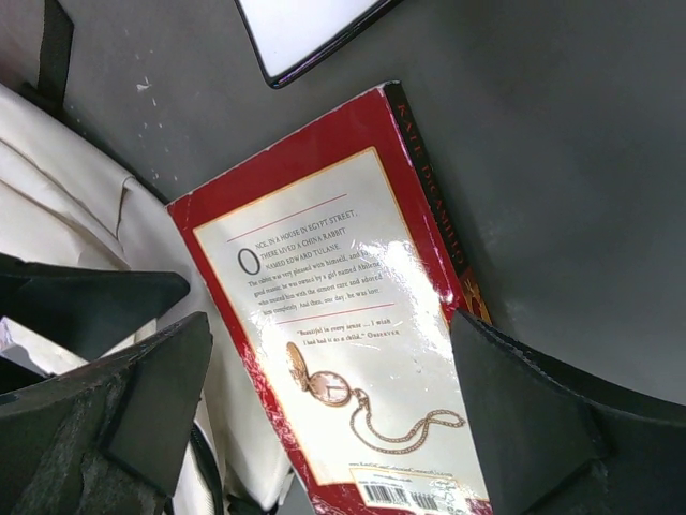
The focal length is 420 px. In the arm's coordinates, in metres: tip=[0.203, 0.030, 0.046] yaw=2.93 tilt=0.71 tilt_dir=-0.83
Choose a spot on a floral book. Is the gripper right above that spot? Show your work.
Floral book: pixel (325, 247)
Going straight down, the gripper lands at: (366, 290)
Error right in the image ~ -0.019 m
Error up in the image ~ 0.014 m
Image right, in the arm's axes = (cos(yaw), sin(yaw)) = (cos(2.93), sin(2.93)) = (-0.978, 0.210)
Image up, in the arm's axes = (-sin(yaw), cos(yaw)) = (-0.210, -0.978)
Move = error right * image right + error up * image up = -0.019 * (-0.978, 0.210) + 0.014 * (-0.210, -0.978) = (0.016, -0.018) m
Goal = tip + move = (0.203, 0.030) + (0.016, -0.018) = (0.219, 0.012) m
Distance to move = sqrt(0.016**2 + (-0.018)**2) = 0.024 m
Lined up (within 0.02 m)? 0.024 >= 0.02, so no
